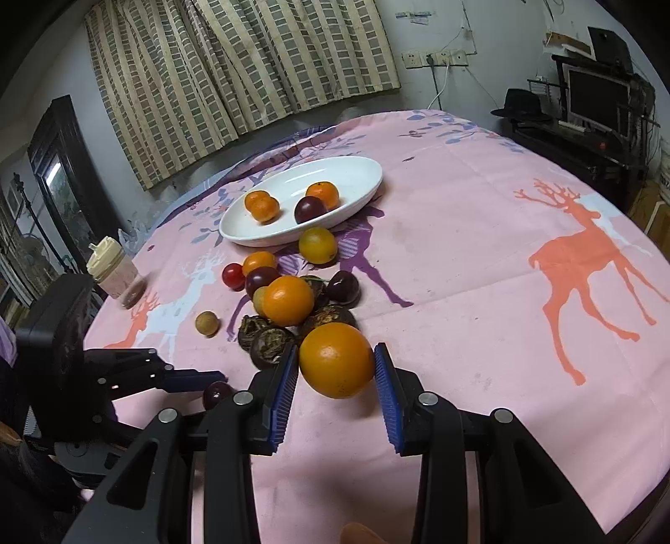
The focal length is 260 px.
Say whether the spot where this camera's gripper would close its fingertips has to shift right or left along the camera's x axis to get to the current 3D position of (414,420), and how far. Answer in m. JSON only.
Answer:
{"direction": "right", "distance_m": 0.024}

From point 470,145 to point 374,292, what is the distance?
369 mm

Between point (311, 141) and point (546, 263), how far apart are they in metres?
0.666

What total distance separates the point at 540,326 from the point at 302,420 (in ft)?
0.578

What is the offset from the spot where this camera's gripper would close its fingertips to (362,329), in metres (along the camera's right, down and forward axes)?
(0.019, -0.003, 0.063)

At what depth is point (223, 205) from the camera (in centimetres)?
53.1

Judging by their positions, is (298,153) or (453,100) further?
(453,100)

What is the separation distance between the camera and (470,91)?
0.881m

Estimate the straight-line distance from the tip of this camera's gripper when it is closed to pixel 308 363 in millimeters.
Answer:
21

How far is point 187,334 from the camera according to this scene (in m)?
0.252

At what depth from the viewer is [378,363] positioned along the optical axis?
4.37 inches

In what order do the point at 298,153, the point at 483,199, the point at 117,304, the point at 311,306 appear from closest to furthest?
the point at 311,306 → the point at 483,199 → the point at 117,304 → the point at 298,153

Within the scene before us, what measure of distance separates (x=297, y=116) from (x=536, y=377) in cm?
127.7

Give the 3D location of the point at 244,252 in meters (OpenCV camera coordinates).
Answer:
(-0.124, -0.044, 0.331)

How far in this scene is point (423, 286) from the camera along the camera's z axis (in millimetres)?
203

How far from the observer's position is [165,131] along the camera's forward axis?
3.020 feet

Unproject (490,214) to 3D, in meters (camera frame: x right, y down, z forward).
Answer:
(0.166, -0.076, 0.236)

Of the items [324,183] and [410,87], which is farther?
[410,87]

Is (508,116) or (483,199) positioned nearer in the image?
(483,199)

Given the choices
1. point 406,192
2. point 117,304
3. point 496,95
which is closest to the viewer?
point 406,192

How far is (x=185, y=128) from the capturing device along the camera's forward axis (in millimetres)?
933

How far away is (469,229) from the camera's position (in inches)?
9.14

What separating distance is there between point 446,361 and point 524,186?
262mm

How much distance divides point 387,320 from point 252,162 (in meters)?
0.629

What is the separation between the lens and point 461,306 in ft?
0.574

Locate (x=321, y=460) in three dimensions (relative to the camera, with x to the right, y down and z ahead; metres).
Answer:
(-0.009, 0.105, 0.128)

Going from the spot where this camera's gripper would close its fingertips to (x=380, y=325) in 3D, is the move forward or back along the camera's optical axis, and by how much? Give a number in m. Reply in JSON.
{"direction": "forward", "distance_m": 0.060}
